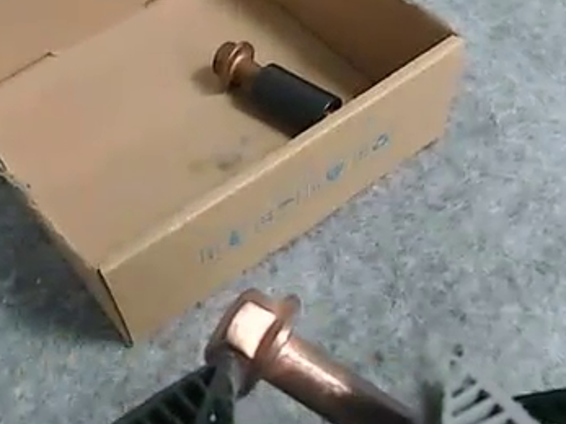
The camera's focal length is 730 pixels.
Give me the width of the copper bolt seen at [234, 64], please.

Around 16mm

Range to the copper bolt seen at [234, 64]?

Around 294mm

